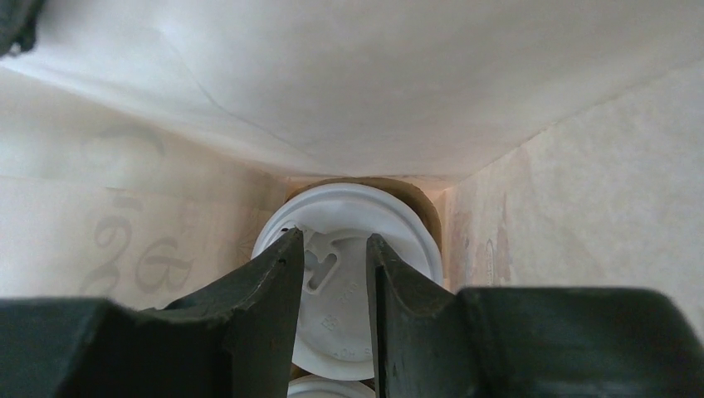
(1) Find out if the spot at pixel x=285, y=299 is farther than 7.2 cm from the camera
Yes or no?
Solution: yes
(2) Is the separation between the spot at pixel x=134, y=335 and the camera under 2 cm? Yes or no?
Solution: no
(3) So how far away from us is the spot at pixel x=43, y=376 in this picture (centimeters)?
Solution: 3 cm
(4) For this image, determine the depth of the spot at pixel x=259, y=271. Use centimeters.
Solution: 10 cm
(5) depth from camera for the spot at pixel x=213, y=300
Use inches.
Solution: 3 in
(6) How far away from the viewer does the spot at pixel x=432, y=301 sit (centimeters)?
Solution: 8 cm
